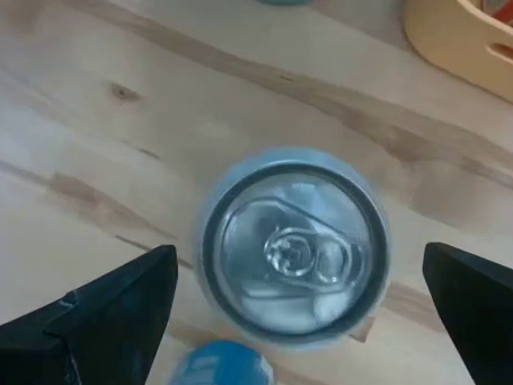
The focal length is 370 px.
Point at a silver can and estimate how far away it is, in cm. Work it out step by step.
Location: (293, 242)
Edges: (195, 248), (389, 248)
Size in pixels = 389 − 195 = 194 px
True size ≈ 5.7 cm
Distance from the camera = focal length × true size ÷ size in pixels = 370 × 5.7 ÷ 194 = 10.9 cm
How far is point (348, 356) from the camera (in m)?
0.23
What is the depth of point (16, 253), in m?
0.23
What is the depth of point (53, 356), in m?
0.06
